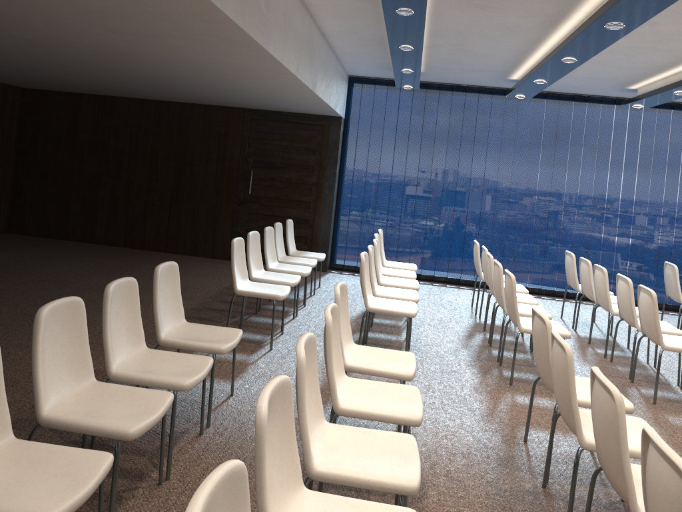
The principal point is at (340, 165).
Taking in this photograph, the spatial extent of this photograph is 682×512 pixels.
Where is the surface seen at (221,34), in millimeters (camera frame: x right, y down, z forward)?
(-820, -900, 4003)

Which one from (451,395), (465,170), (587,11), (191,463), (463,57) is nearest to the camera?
(191,463)

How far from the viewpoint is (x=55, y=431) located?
3268 mm

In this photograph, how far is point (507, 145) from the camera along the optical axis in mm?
9102

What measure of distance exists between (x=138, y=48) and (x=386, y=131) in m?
5.08

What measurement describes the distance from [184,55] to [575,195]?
21.3ft

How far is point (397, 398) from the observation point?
3.07 meters

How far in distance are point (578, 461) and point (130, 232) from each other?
8214 millimetres

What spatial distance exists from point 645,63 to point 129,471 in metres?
6.35

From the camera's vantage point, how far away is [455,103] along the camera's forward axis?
9.20 meters

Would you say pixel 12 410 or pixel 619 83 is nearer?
pixel 12 410

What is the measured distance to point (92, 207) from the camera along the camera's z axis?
9.64 m

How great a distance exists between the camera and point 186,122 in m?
9.48

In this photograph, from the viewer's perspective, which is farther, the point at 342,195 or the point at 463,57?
the point at 342,195

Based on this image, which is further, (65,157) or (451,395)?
(65,157)

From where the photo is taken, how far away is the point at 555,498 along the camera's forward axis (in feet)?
10.2

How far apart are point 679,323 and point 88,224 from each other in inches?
341

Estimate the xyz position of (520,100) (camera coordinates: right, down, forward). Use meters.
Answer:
(2.79, -1.02, 9.08)

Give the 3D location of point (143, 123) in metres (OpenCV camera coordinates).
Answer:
(-3.24, -0.69, 9.57)

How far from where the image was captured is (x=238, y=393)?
4075mm

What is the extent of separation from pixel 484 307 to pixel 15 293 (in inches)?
220

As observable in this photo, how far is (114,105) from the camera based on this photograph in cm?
963

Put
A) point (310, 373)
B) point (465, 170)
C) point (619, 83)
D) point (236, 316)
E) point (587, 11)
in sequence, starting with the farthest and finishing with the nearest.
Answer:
point (465, 170) > point (619, 83) > point (236, 316) > point (587, 11) > point (310, 373)
